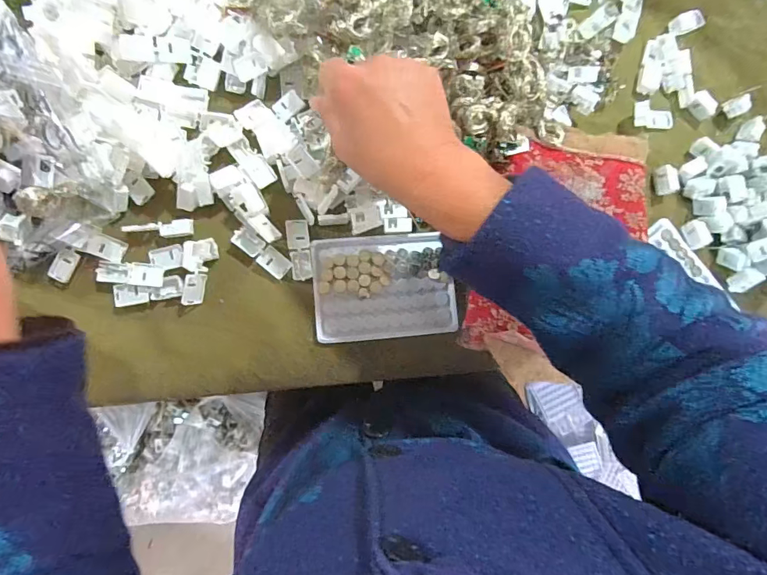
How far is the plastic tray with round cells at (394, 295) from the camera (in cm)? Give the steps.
Endpoints: (312, 288), (455, 288)
True size ≈ 13.2 cm
Size in pixels = 455 - 312 = 143 px
Focal length ≈ 440 px
Distance = focal length × true size / size in pixels = 440 × 13.2 / 143 = 40.6 cm
